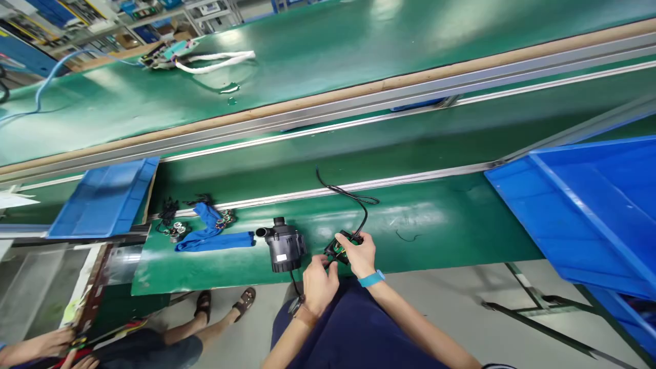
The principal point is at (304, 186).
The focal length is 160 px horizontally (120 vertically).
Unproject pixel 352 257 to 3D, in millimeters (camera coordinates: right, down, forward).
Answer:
(114, 224, 382)

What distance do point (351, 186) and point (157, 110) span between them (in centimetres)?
60.5

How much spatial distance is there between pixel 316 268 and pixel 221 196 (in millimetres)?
654

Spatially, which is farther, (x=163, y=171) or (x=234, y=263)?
(x=163, y=171)

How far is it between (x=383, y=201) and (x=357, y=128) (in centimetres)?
49.9

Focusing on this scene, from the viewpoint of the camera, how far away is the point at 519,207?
53.9cm

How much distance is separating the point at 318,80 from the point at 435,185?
0.670 metres

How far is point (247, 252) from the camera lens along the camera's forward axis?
0.651m

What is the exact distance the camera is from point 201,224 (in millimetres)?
729

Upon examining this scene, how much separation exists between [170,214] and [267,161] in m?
0.601

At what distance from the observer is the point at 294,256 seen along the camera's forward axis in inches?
20.84

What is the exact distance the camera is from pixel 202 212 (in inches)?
29.57

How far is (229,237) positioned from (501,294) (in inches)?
68.80

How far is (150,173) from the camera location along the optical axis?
0.849m

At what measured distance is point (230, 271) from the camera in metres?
0.632

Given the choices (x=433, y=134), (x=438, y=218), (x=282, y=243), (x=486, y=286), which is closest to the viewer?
(x=282, y=243)

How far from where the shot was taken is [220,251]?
66.3 cm

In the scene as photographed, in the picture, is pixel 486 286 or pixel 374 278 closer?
pixel 374 278

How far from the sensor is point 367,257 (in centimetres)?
37.5

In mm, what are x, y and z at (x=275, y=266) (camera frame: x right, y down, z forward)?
(-92, 331, 501)

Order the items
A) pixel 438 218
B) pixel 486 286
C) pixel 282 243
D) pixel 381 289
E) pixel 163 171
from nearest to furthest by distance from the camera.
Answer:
pixel 381 289, pixel 282 243, pixel 438 218, pixel 163 171, pixel 486 286

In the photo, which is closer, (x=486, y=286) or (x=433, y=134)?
(x=433, y=134)

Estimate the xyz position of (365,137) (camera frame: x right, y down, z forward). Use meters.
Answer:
(0.298, -0.316, 0.783)
